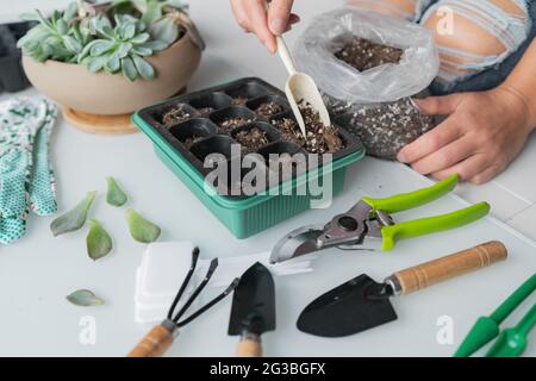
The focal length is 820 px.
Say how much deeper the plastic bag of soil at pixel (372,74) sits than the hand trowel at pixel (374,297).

The plastic bag of soil at pixel (372,74) sits 4.7 inches further back.

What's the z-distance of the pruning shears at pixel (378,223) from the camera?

Somewhere near 29.6 inches.

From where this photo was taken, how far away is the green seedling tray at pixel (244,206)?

I'd say 28.3 inches.

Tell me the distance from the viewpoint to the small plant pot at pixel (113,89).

The depth is 34.3 inches.

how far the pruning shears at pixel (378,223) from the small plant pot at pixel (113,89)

Close to 12.7 inches.

